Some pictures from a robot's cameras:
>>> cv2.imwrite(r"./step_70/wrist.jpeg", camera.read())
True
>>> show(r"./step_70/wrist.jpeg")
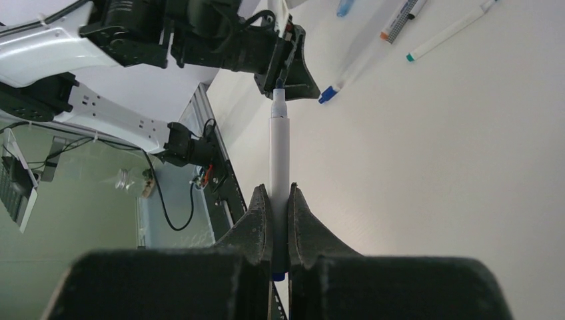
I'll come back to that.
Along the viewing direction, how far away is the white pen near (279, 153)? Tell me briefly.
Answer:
Roughly 11.8 cm from the viewpoint.
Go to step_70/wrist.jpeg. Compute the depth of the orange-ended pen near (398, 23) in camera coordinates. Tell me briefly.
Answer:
Depth: 40.7 cm.
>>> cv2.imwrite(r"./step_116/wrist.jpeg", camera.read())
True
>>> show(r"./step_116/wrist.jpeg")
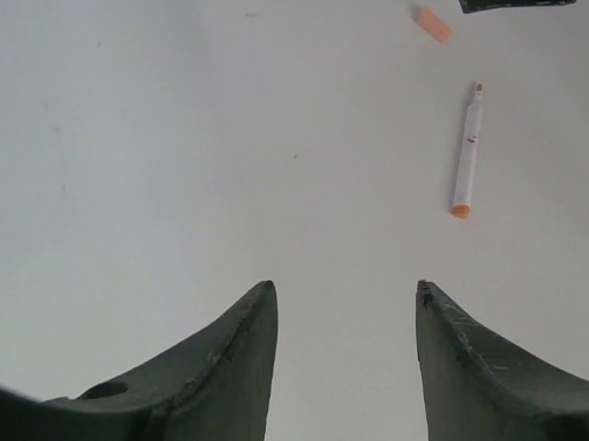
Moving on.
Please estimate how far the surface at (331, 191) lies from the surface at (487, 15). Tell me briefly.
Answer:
21.3 cm or so.
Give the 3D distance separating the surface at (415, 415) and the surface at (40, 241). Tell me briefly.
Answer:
Roughly 25.7 cm in a straight line.
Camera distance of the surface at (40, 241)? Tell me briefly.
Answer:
31.8 cm.
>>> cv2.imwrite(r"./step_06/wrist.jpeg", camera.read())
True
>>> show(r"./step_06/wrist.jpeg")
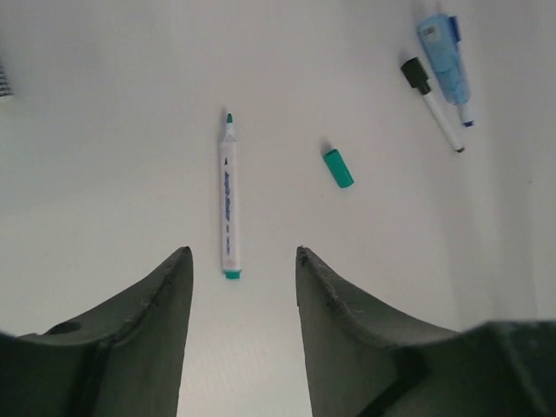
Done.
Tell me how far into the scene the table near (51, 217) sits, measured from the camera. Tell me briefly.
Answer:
Looks like 19.9 cm.
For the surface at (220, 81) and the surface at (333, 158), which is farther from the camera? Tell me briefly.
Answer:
The surface at (333, 158), it's more distant.
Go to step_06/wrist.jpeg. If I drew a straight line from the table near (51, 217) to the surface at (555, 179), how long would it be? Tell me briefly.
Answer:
I get 54.2 cm.
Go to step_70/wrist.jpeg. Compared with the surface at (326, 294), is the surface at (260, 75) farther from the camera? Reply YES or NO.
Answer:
YES.
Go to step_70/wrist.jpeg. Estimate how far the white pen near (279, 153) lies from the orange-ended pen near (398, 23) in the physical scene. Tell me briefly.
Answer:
38.5 cm or so.
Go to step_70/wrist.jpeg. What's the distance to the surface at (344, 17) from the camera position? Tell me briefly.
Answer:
I'd estimate 50.0 cm.
